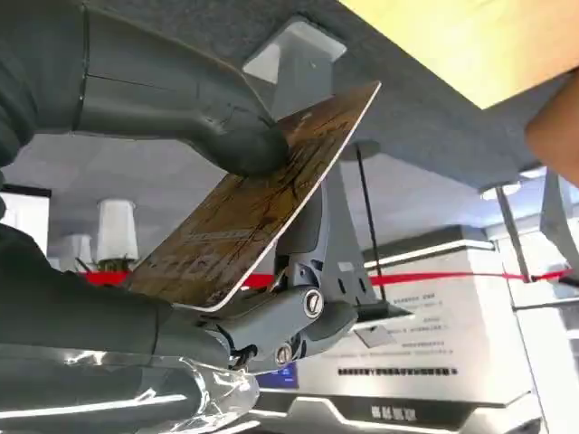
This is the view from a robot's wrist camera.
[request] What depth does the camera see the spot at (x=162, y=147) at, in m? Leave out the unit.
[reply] 2.1
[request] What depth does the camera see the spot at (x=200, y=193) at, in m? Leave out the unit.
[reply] 2.9
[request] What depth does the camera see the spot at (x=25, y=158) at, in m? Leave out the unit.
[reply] 2.0
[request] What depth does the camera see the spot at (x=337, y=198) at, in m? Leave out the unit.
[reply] 1.3
